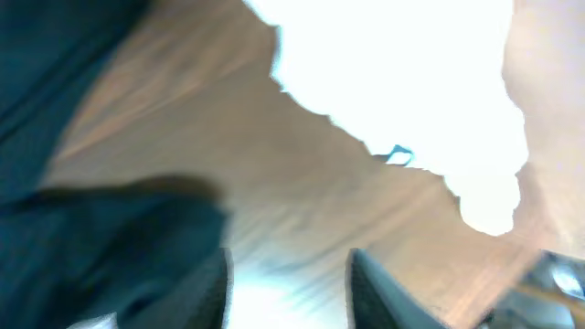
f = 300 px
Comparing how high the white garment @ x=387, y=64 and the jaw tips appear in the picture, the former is higher.
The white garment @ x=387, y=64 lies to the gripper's right.
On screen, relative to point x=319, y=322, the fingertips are higher.
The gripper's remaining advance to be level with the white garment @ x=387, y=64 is 11.4 inches.
